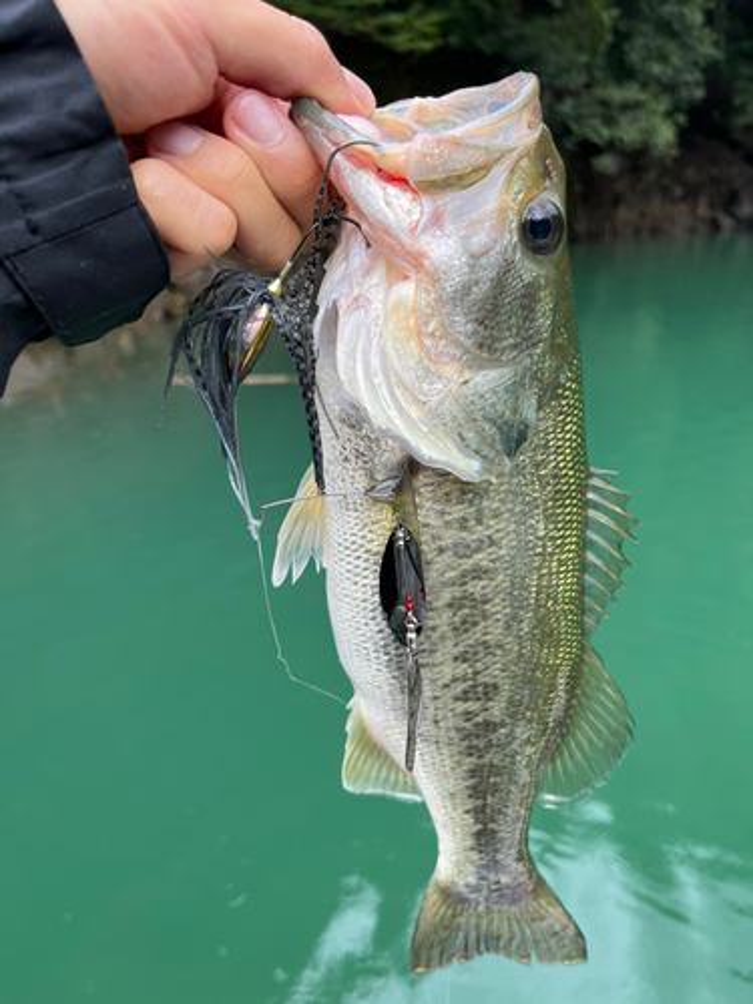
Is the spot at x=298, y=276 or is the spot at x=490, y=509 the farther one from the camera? The spot at x=490, y=509
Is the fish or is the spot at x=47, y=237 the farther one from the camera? The fish
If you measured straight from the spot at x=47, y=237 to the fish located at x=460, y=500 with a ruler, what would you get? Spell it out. Fourteen centimetres
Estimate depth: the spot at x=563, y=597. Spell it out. Thirty-two centimetres
